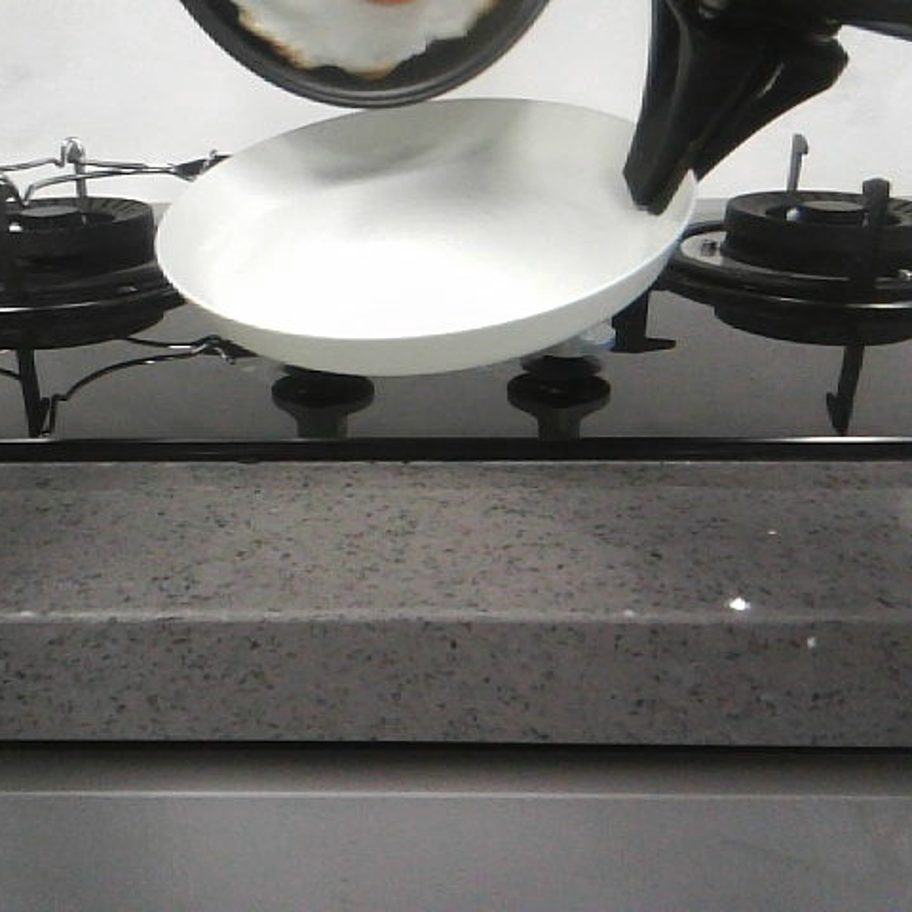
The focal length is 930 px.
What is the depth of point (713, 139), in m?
0.304
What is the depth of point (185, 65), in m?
0.752
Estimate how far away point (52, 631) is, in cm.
23.4
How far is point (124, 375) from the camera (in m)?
0.849
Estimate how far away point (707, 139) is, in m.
0.305
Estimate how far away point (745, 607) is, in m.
0.231
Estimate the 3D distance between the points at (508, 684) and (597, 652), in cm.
2.4
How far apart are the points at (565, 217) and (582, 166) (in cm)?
3.9
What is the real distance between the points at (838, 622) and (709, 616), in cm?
3.2
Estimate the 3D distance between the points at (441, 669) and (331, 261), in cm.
15.8
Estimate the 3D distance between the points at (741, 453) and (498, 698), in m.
0.127
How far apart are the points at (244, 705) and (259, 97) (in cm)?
63.3
